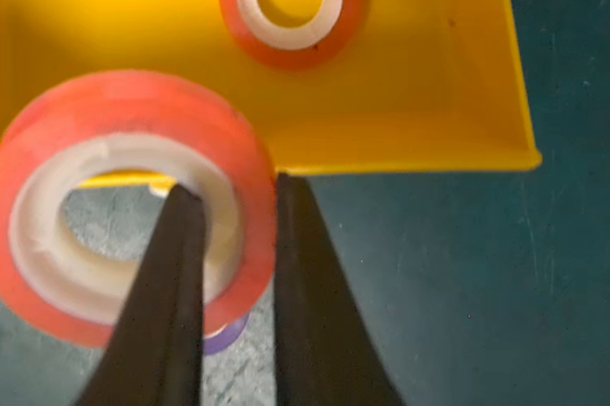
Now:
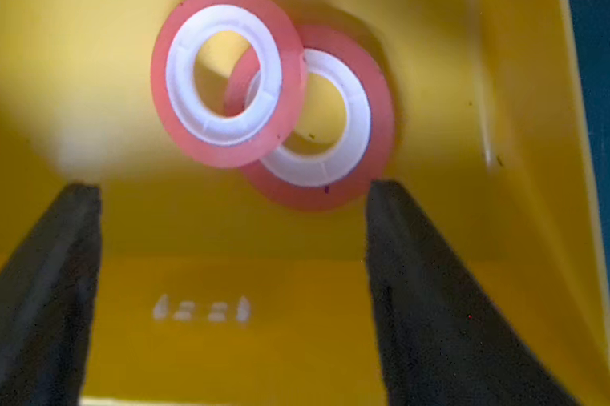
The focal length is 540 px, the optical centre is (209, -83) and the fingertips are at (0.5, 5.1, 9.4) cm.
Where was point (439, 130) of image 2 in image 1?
[401, 3]
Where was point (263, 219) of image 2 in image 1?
[254, 78]
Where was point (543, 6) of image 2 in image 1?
out of view
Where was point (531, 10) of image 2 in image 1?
out of view
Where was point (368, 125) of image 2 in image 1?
out of view
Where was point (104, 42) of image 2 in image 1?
out of view
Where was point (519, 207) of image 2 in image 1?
[464, 54]
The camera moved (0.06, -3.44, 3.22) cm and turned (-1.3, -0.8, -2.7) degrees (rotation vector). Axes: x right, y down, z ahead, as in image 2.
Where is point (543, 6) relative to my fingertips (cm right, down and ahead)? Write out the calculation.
Match in image 1: out of view, so can't triangulate
Depth by eye ≈ 13.0 cm
Right of the camera = (x - centre x) * depth / focal length = (543 - 209) * 13.0 / 540 = 8.0 cm
Down from the camera = (y - centre y) * depth / focal length = (6 - (-83)) * 13.0 / 540 = 2.1 cm
Offset = (right, down, depth) - fingertips = (8.0, 2.1, 13.0) - (0.5, 5.1, 9.4) = (7.5, -3.0, 3.6) cm
Between the fingers? no
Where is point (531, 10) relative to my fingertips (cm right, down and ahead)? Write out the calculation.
Match in image 1: out of view, so can't triangulate
Depth by eye ≈ 13.7 cm
Right of the camera ≈ 8.2 cm
Down from the camera ≈ 2.2 cm
Offset = (right, down, depth) - fingertips = (8.2, 2.2, 13.7) - (0.5, 5.1, 9.4) = (7.7, -2.9, 4.3) cm
Between the fingers? no
